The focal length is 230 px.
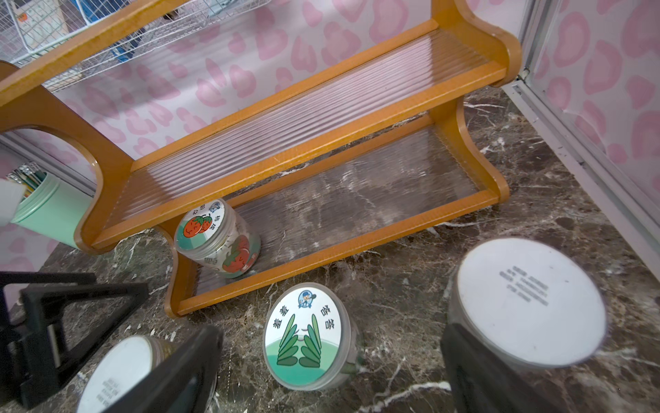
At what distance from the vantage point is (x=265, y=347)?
8.53 inches

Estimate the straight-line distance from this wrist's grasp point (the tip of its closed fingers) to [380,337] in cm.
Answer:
20.7

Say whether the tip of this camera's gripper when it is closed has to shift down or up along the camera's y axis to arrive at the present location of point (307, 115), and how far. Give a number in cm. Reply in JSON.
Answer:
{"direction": "up", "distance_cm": 15.5}

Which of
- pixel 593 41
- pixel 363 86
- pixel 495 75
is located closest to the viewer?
pixel 495 75

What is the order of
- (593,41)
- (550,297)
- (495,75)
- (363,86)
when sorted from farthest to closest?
(593,41), (363,86), (495,75), (550,297)

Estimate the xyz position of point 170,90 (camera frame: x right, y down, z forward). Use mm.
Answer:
(-349, -242, 513)

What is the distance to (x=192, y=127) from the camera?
586mm

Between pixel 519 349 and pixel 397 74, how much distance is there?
26.2cm

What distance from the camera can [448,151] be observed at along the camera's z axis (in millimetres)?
374

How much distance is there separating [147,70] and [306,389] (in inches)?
24.24

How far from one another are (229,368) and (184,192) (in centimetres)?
22.1

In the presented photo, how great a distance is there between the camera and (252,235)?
14.17 inches

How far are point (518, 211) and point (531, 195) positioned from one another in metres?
0.029

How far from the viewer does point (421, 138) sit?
404 mm

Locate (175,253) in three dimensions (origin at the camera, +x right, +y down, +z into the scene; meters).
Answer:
(-0.252, 0.072, 0.382)

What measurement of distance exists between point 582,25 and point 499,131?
18.4cm

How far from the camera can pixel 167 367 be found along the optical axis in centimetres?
7.1

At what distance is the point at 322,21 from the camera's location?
429 millimetres

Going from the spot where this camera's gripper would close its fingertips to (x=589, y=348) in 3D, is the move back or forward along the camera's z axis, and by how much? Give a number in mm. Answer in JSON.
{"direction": "forward", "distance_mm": 47}

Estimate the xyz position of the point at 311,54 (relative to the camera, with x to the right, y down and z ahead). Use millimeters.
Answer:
(-32, -289, 468)

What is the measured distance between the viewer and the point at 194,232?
0.310m

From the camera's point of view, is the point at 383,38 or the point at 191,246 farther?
the point at 383,38

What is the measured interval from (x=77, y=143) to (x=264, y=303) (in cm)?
30.5

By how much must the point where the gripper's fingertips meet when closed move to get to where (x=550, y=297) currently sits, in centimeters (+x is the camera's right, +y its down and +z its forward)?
(15.6, 0.8, 6.6)

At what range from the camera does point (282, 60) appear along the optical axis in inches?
18.67

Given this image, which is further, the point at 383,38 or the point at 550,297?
the point at 383,38

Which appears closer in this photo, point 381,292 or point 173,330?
point 381,292
